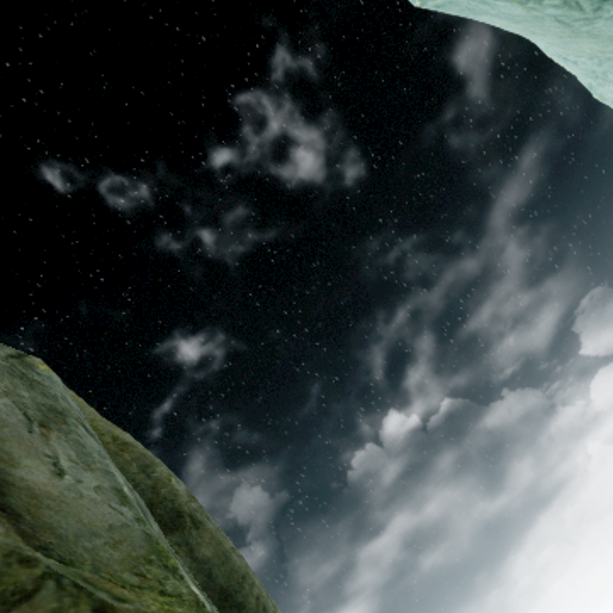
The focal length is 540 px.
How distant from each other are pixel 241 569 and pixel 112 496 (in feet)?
3.25

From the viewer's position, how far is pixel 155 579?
3.25ft

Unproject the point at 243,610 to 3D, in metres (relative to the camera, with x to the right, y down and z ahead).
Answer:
(-0.22, 1.11, 1.88)

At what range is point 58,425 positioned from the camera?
4.81 feet

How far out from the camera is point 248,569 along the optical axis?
2.08m

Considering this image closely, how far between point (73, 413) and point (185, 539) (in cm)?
74

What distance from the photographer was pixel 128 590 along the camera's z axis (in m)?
0.87

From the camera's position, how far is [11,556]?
799 mm

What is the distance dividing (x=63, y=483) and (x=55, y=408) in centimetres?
43

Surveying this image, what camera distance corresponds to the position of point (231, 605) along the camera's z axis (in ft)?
6.17

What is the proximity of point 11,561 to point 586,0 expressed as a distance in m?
2.18

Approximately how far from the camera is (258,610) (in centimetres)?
191

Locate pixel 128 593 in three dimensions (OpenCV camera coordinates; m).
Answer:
(-0.28, 0.46, 0.85)

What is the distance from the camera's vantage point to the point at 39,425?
1388mm

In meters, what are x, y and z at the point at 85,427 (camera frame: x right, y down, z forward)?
(-0.65, 0.38, 1.67)

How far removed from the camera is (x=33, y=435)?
1304 millimetres

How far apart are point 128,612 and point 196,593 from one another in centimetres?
30
